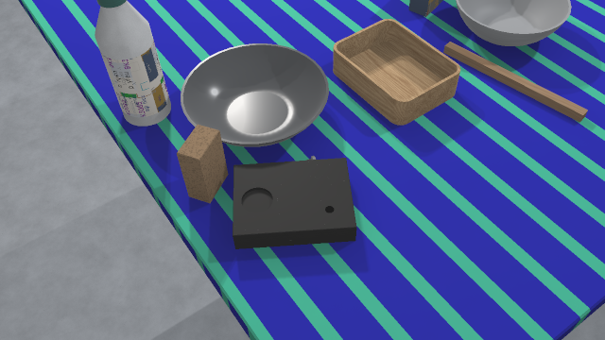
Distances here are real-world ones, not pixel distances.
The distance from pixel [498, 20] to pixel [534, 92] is 0.153 m.
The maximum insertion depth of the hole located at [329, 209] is 0.011 m.
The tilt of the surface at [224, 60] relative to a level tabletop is 56 degrees.
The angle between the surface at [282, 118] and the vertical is 90 degrees.
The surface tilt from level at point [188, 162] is 90 degrees.
